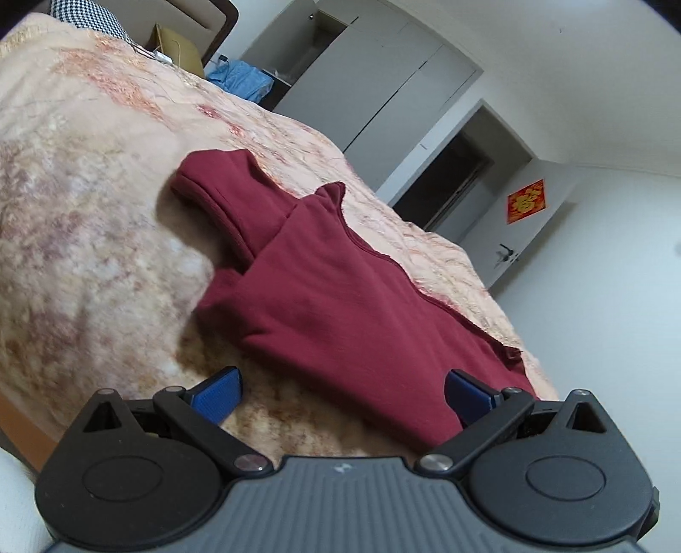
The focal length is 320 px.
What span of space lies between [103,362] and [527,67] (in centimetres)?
341.2

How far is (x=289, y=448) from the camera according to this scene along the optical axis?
0.133m

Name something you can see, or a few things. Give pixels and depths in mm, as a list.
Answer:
- dark red garment [341,294]: 185 mm

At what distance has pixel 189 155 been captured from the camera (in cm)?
18.3

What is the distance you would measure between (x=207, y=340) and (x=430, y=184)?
15.339 ft

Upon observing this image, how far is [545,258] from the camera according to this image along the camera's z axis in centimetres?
237.4

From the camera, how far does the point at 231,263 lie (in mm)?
172

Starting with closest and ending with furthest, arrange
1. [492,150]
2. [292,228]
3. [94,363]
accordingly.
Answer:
[94,363]
[292,228]
[492,150]

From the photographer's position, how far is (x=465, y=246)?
294.1 cm

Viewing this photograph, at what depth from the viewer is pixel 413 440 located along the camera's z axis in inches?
5.87

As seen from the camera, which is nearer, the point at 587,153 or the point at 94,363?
the point at 94,363

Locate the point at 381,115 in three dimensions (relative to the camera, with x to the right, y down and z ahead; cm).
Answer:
(34.2, -168.3, 259.7)

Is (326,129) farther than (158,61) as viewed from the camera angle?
Yes

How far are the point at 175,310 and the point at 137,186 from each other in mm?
92

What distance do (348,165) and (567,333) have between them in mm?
1802

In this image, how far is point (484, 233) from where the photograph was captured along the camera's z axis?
9.025ft

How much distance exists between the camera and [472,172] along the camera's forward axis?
4173 mm

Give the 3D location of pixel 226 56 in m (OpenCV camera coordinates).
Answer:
(-0.983, -1.986, 1.917)
